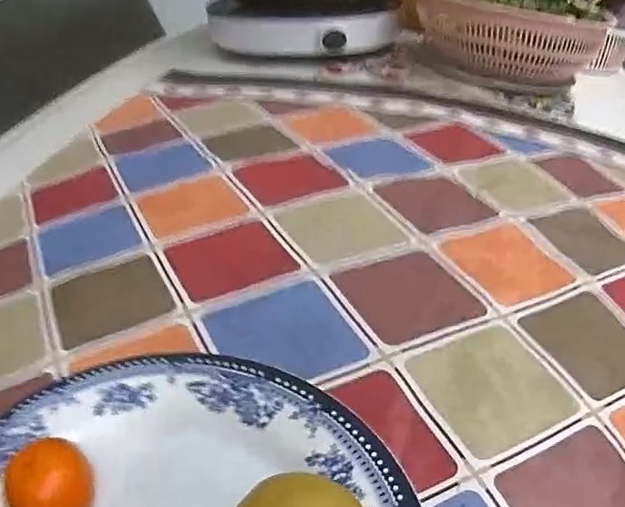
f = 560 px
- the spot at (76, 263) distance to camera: 34.7 centimeters
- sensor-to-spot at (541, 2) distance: 63.1 centimeters
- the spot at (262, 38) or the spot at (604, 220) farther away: the spot at (262, 38)
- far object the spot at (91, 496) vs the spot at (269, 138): the spot at (269, 138)
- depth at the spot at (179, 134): 50.0 centimeters
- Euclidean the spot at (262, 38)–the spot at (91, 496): 56.6 centimeters
